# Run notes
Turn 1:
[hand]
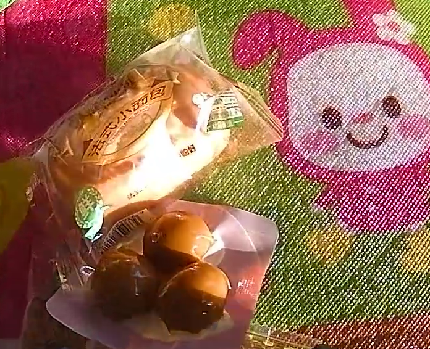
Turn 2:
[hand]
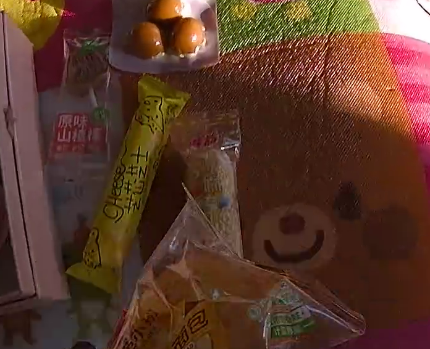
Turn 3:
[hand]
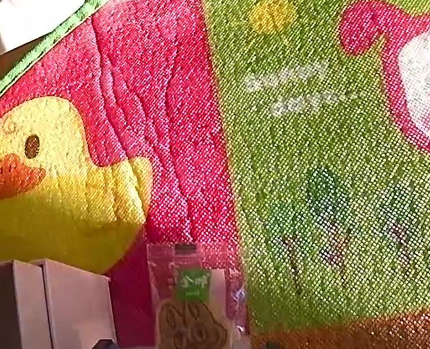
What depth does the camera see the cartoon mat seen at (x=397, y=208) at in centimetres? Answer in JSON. {"result_cm": 13.9}
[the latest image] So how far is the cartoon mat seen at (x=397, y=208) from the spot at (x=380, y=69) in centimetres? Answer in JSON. {"result_cm": 6.0}
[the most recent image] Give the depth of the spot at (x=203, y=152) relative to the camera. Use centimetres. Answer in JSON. {"result_cm": 16.2}
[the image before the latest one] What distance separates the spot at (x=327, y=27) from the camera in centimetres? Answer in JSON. {"result_cm": 23.8}
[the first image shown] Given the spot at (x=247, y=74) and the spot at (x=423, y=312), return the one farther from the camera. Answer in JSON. {"result": "spot at (x=247, y=74)"}
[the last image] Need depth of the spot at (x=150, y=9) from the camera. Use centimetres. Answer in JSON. {"result_cm": 18.3}
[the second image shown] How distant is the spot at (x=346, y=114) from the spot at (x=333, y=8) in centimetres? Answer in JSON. {"result_cm": 8.1}
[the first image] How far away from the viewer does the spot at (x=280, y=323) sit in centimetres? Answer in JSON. {"result_cm": 15.3}
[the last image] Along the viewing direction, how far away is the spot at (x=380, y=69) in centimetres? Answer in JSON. {"result_cm": 15.3}
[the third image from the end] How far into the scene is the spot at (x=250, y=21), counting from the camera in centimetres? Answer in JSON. {"result_cm": 18.9}
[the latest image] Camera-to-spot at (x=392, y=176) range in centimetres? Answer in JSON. {"result_cm": 14.3}
